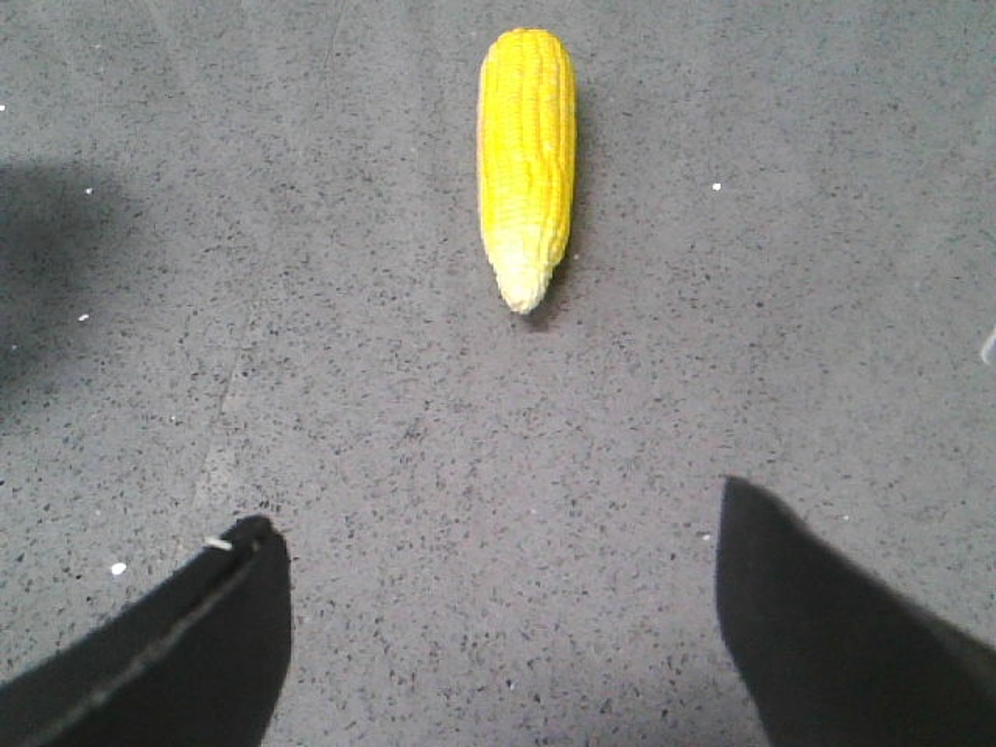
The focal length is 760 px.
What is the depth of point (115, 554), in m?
0.292
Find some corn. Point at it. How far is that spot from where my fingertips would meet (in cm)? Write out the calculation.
Where the fingertips would meet: at (512, 565), depth ~ 11.7 cm
Corn: at (526, 125), depth ~ 36.6 cm
Forward = object depth - fingertip depth = 36.6 - 11.7 = 24.9 cm
Right of the fingertips ~ 1.3 cm
Down from the fingertips ~ -14.2 cm
Distance = sqrt(forward**2 + right**2 + down**2) = sqrt(24.9**2 + 1.3**2 + (-14.2)**2) = 28.7 cm
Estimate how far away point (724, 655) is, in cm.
26.2
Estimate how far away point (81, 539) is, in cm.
29.6
